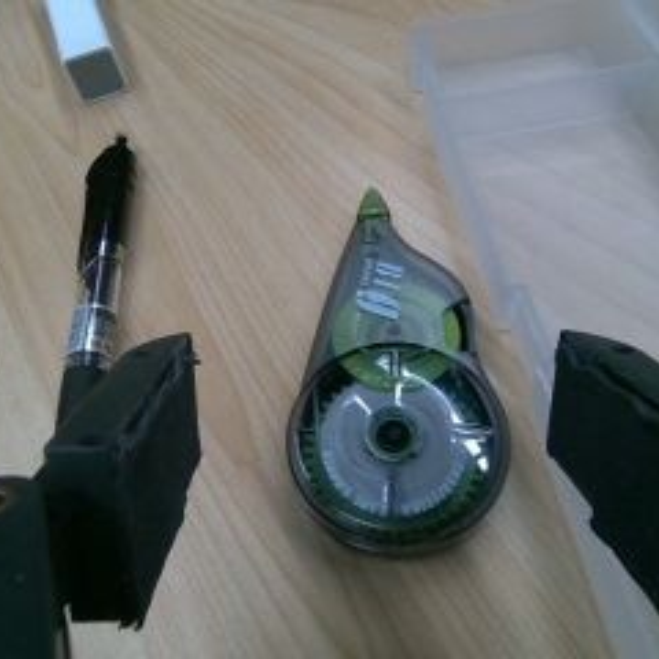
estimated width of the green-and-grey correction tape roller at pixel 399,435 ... 4.7 cm
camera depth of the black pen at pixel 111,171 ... 19.4 cm
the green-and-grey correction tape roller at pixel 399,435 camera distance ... 13.2 cm
